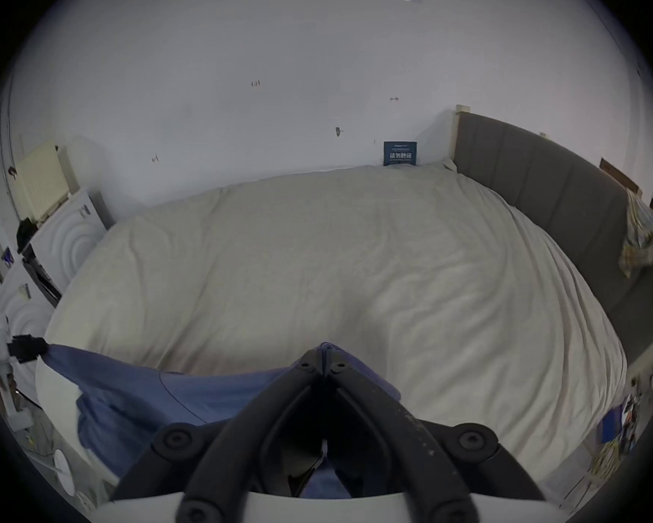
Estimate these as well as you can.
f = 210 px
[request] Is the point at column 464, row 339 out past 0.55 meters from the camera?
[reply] No.
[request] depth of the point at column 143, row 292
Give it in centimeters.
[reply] 42.9 centimeters.
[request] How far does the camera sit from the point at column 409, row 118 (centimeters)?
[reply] 80.8 centimeters.
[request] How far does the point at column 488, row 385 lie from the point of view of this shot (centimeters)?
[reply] 22.3 centimeters.
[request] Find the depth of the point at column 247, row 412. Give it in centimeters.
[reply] 5.6 centimeters.
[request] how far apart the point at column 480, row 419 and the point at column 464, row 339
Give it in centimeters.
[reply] 13.7 centimeters.
